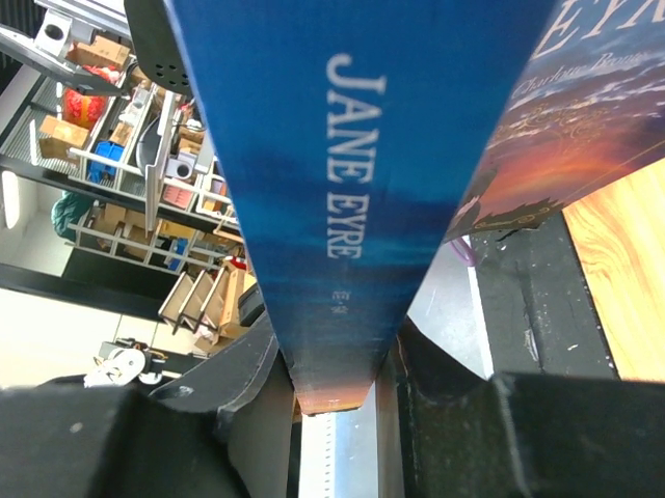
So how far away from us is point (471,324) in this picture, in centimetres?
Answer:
Approximately 49.7cm.
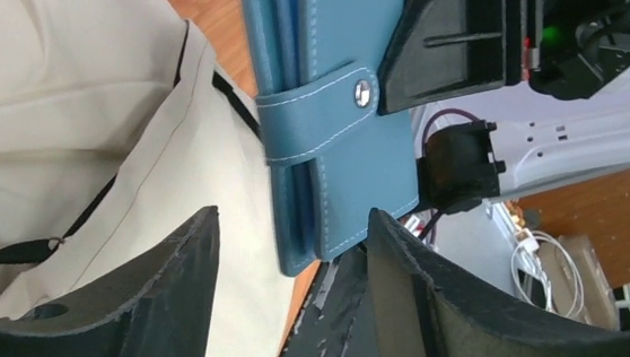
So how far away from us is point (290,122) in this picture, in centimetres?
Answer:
Approximately 14.0cm.
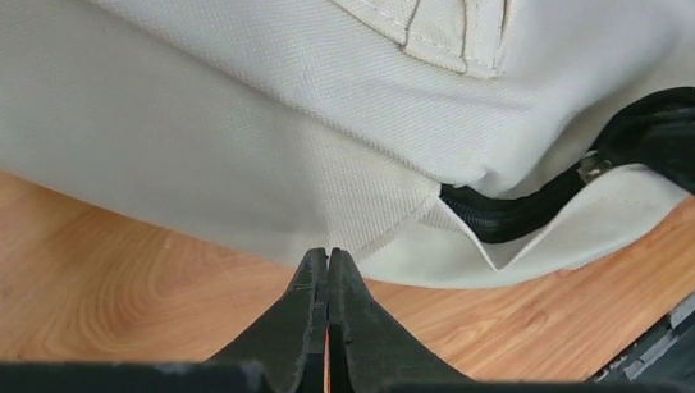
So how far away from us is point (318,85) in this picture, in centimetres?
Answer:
Approximately 13.4cm.
